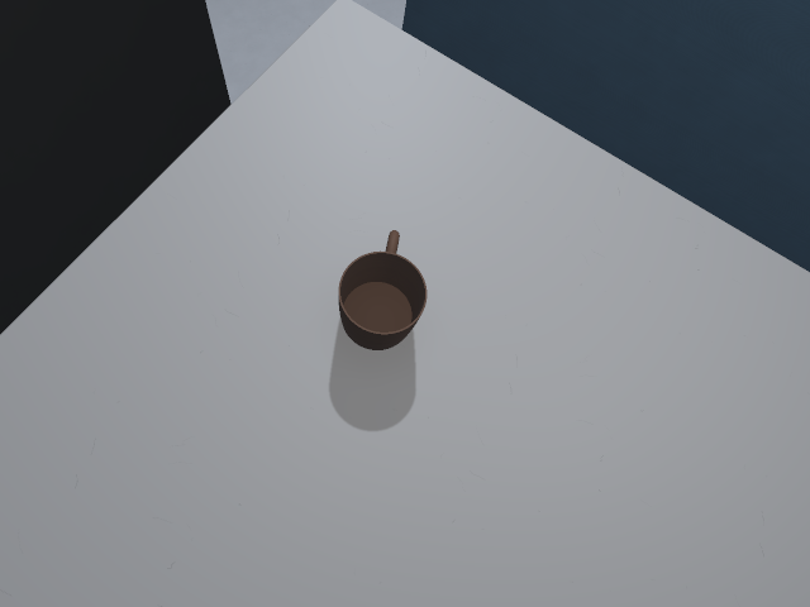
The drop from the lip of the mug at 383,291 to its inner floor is 0.059 meters.
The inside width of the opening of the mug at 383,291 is 0.072 meters.
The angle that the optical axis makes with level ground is 69°.
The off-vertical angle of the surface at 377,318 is 90°.
